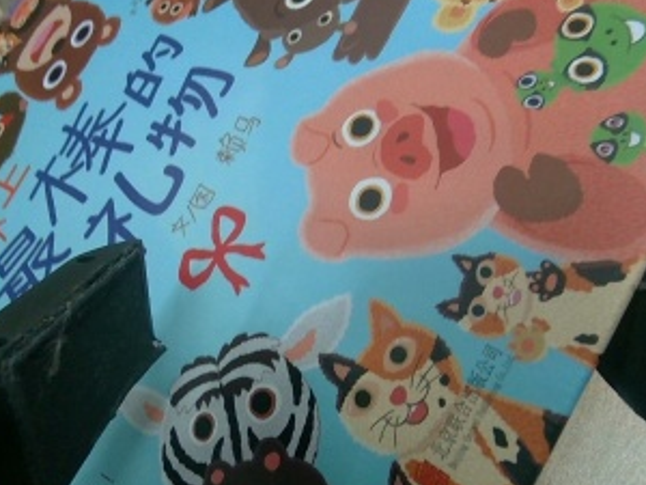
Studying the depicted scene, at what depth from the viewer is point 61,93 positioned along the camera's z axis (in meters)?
0.170

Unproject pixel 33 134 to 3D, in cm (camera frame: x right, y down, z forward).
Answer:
(-10.5, -3.9, 17.0)

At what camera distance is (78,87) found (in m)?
0.166

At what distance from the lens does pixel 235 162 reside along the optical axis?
111 millimetres

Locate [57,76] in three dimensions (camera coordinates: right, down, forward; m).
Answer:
(-0.100, -0.062, 0.175)

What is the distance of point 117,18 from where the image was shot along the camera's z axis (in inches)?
6.63

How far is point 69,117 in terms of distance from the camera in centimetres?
16.3

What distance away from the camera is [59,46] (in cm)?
18.1

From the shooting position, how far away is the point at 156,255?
11.3 centimetres

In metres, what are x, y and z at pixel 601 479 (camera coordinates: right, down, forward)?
(0.084, 0.071, 0.138)

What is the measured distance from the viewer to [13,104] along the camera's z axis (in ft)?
0.599

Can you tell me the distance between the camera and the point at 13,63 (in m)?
0.192
